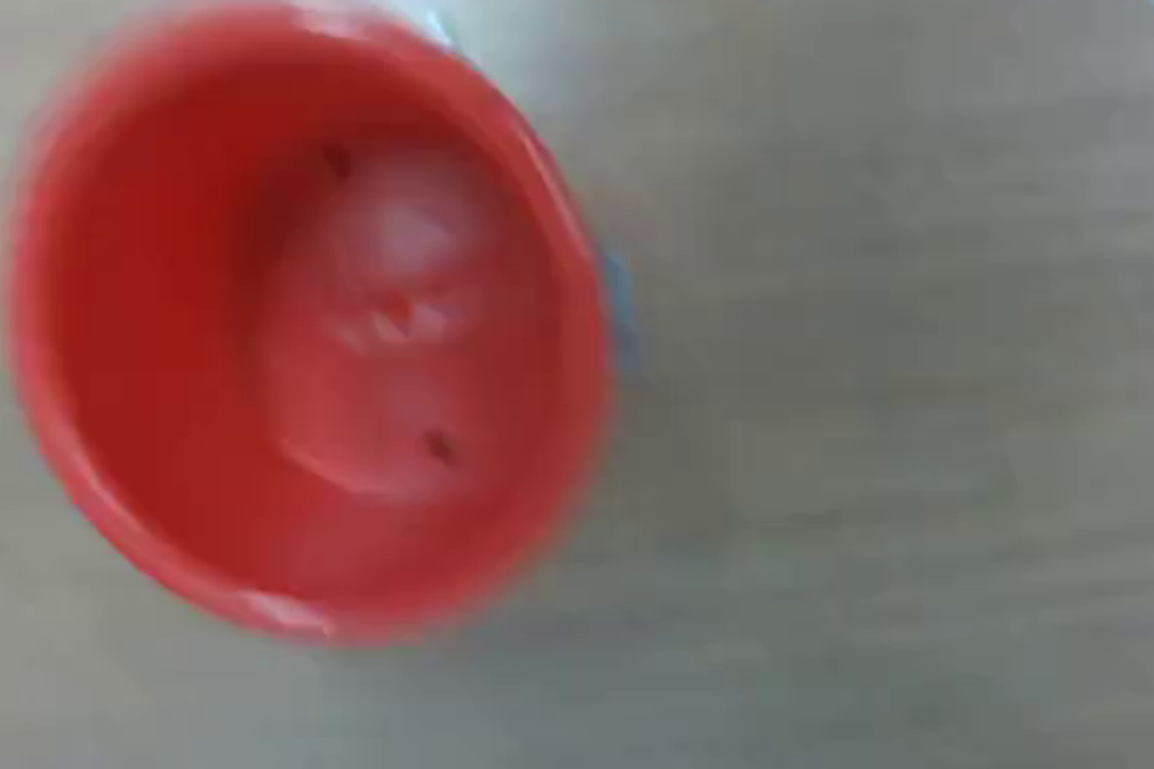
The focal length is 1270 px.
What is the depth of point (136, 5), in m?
0.263
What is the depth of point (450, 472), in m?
0.270
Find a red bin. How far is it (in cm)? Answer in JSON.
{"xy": [307, 319], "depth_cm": 26.7}
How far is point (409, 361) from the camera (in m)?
0.267
